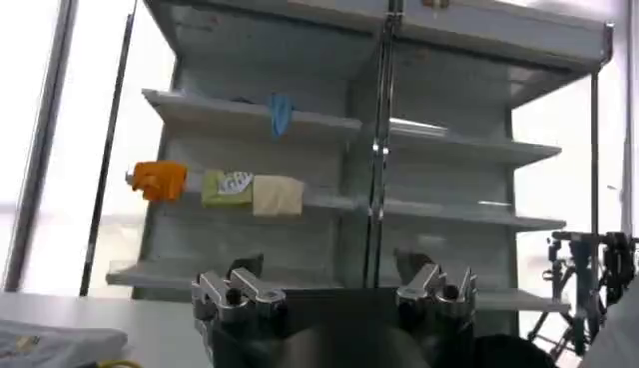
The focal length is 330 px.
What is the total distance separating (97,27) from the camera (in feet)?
6.031

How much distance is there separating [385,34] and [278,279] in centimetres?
108.7

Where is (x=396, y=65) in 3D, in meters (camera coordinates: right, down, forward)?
(0.317, -0.537, 1.423)

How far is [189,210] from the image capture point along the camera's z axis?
1.583 metres

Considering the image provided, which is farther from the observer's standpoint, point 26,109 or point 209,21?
point 26,109

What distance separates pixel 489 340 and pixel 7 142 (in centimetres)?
259.8

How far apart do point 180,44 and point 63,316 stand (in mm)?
1434

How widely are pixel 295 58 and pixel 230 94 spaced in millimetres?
385

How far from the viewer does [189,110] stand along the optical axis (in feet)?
4.540

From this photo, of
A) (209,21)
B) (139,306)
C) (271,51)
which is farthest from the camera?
(271,51)

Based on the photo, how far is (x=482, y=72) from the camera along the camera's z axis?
1551 mm

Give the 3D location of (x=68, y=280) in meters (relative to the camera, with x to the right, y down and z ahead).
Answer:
(-1.321, 0.465, 1.694)

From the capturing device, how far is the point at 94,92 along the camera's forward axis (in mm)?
1803

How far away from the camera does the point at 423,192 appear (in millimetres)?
1733

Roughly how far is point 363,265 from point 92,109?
5.515 ft

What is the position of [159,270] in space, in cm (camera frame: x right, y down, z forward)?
(-65.3, 31.8, 130.8)

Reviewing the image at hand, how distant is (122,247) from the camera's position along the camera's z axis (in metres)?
1.548

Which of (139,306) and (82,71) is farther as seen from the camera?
(82,71)

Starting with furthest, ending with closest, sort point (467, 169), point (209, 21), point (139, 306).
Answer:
point (467, 169) → point (209, 21) → point (139, 306)

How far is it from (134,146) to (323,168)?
0.953 meters

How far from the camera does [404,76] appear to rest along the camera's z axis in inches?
57.08

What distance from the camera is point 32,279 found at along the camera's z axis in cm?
167.9

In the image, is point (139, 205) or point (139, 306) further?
point (139, 205)
